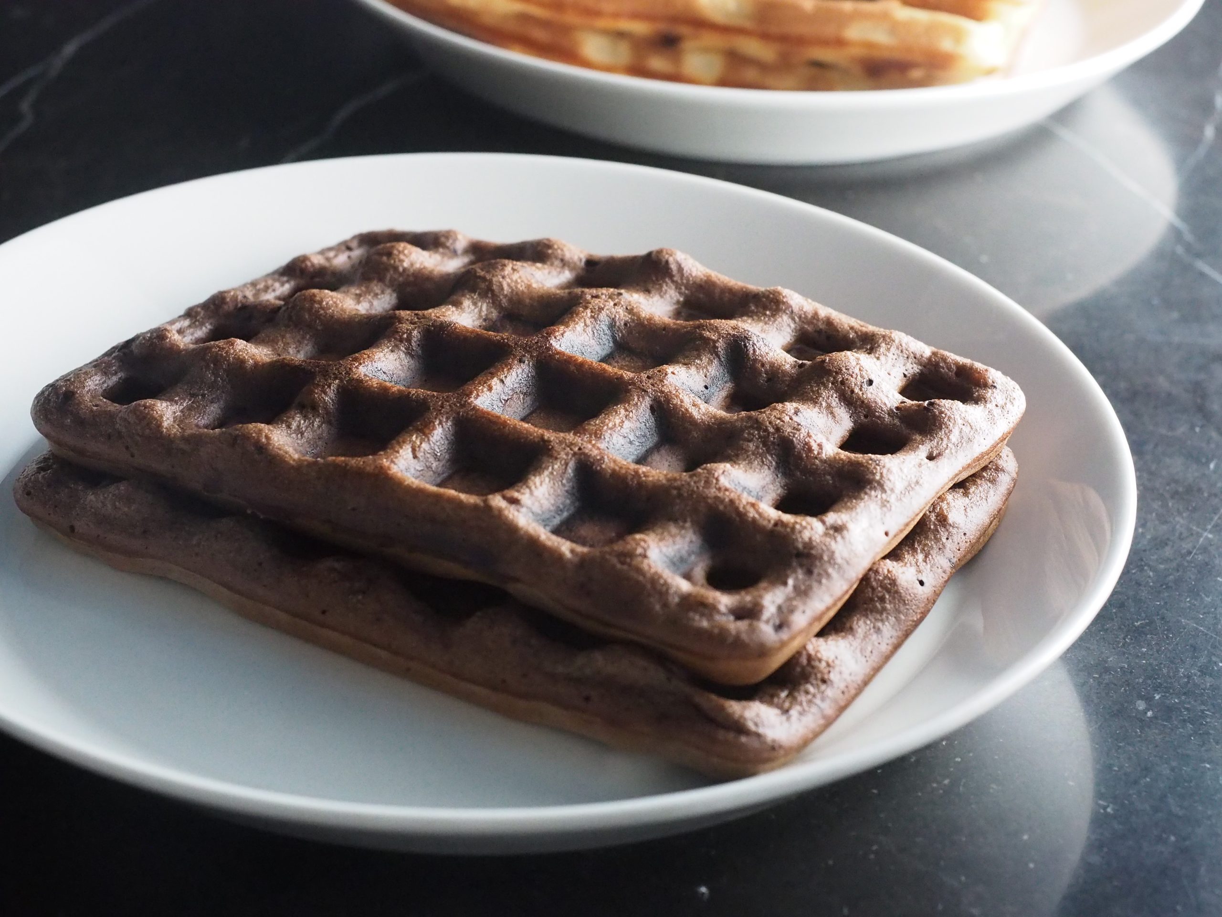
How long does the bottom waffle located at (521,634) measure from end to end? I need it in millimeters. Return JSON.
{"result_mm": 128}
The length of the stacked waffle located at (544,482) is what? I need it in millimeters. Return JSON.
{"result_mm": 147}
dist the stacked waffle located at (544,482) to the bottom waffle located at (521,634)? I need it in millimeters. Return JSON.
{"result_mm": 23}
